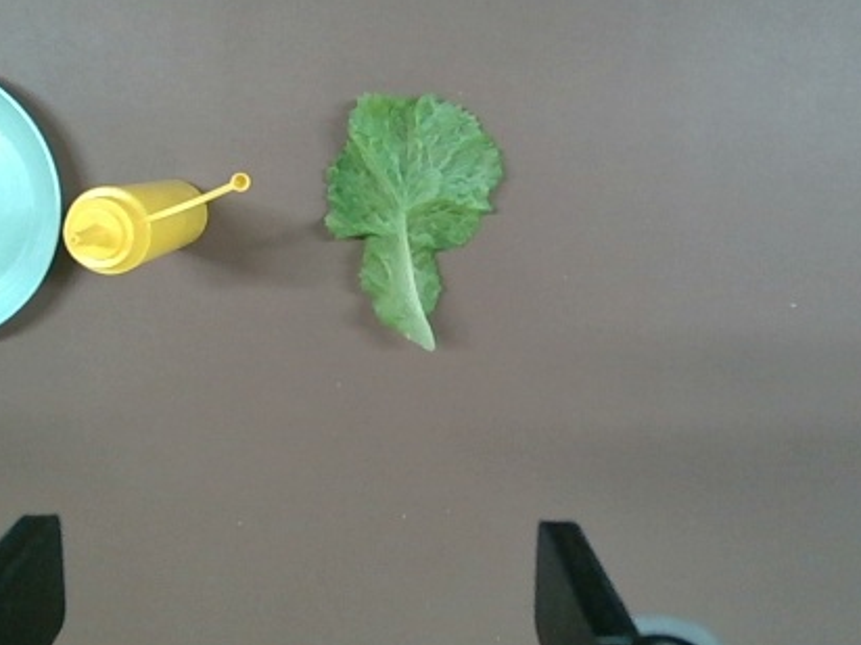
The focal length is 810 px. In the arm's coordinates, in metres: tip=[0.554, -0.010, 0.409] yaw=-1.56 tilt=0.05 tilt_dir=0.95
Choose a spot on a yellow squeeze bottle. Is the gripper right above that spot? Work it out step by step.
Yellow squeeze bottle: at (115, 226)
Going straight down, the gripper lands at: (364, 284)
Error right in the picture ≈ -0.124 m
Error up in the picture ≈ 0.049 m
Picture right, in the arm's axes = (cos(yaw), sin(yaw)) = (cos(-1.56), sin(-1.56)) = (0.011, -1.000)
Picture up, in the arm's axes = (-sin(yaw), cos(yaw)) = (1.000, 0.011)
Move = error right * picture right + error up * picture up = -0.124 * (0.011, -1.000) + 0.049 * (1.000, 0.011) = (0.048, 0.125) m
New position = tip + move = (0.554, -0.010) + (0.048, 0.125) = (0.602, 0.115) m
Distance to move = sqrt(0.048^2 + 0.125^2) = 0.134 m
Lined up (within 0.02 m)? 0.134 >= 0.02, so no
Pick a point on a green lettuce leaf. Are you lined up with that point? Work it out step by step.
Green lettuce leaf: at (412, 178)
Going straight down, the gripper lands at: (364, 284)
Error right in the picture ≈ 0.034 m
Error up in the picture ≈ 0.072 m
Picture right, in the arm's axes = (cos(yaw), sin(yaw)) = (cos(-1.56), sin(-1.56)) = (0.011, -1.000)
Picture up, in the arm's axes = (-sin(yaw), cos(yaw)) = (1.000, 0.011)
Move = error right * picture right + error up * picture up = 0.034 * (0.011, -1.000) + 0.072 * (1.000, 0.011) = (0.072, -0.033) m
New position = tip + move = (0.554, -0.010) + (0.072, -0.033) = (0.626, -0.043) m
Distance to move = sqrt(0.072^2 + (-0.033)^2) = 0.079 m
Lined up (within 0.02 m)? 0.079 >= 0.02, so no
